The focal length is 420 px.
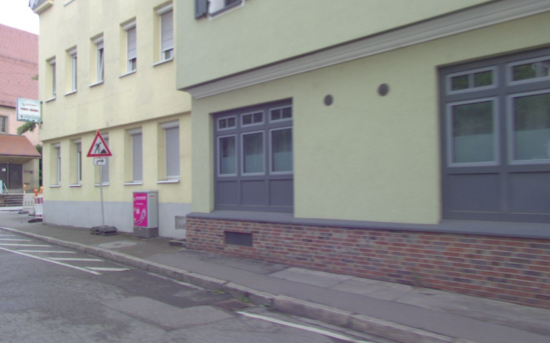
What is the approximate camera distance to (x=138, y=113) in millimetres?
11248

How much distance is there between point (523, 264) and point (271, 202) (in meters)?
3.95

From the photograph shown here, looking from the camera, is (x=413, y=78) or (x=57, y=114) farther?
(x=57, y=114)

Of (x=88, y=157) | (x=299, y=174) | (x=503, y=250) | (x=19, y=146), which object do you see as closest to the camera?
(x=503, y=250)

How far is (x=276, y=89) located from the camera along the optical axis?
25.2ft

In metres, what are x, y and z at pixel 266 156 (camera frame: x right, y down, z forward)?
(-0.17, -0.28, 7.90)

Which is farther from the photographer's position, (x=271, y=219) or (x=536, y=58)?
(x=271, y=219)

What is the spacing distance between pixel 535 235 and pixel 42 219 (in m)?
17.0

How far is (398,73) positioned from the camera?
625cm

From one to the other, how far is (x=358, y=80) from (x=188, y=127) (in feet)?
16.2

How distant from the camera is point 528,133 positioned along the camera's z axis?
5577mm

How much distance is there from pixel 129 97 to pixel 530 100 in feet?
30.6

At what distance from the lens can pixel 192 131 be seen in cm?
1013

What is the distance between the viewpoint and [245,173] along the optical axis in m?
8.27

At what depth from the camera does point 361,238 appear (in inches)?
253

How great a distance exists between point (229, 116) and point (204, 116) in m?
0.59

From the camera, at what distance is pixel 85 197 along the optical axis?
42.9ft

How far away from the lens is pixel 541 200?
5348 mm

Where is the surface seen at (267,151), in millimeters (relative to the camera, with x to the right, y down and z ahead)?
(-164, -370, 7918)

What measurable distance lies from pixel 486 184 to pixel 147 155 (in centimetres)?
819

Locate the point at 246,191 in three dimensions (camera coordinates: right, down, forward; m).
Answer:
(-0.59, 0.39, 8.33)

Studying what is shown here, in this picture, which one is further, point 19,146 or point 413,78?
point 19,146

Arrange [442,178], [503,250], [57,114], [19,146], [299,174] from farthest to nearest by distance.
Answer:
[19,146]
[57,114]
[299,174]
[442,178]
[503,250]
